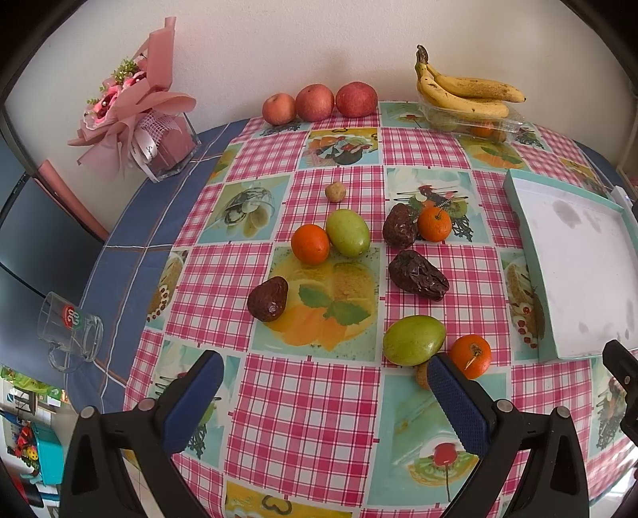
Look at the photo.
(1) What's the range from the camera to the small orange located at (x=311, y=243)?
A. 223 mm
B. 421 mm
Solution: A.
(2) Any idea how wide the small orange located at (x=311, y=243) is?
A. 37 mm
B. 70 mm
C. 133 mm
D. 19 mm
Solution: A.
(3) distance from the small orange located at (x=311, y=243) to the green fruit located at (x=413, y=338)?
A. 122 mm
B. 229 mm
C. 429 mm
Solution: A.
